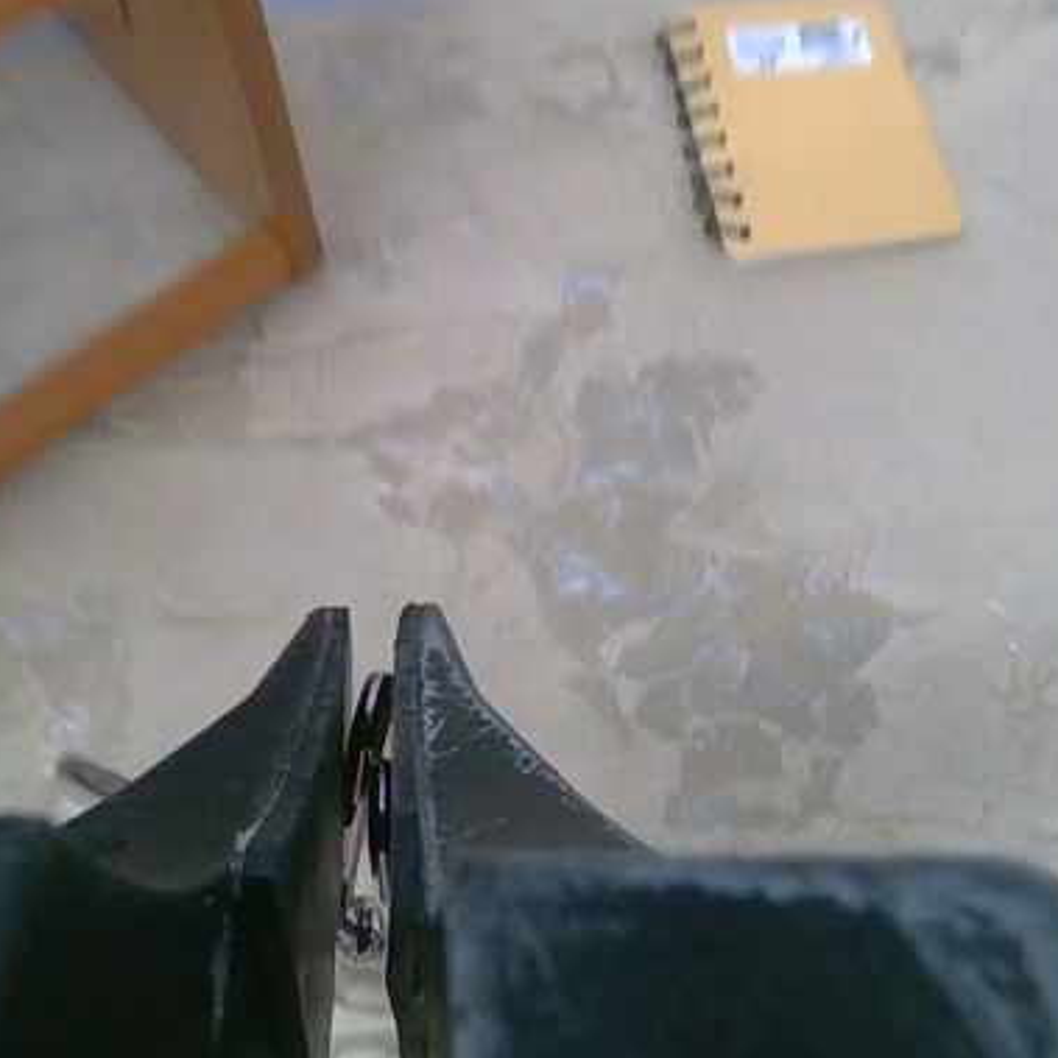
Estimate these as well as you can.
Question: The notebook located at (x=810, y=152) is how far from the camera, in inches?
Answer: 14.5in from the camera.

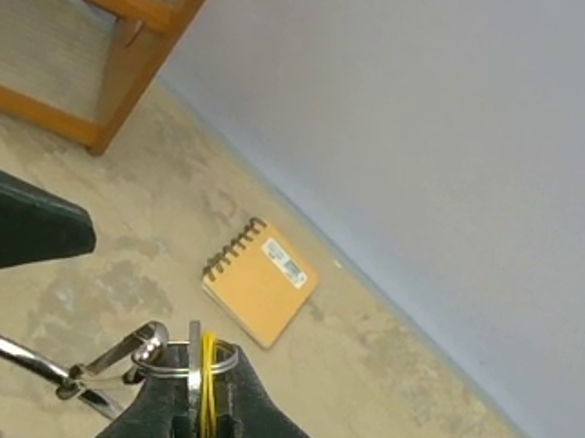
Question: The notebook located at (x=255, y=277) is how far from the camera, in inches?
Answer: 24.4in from the camera.

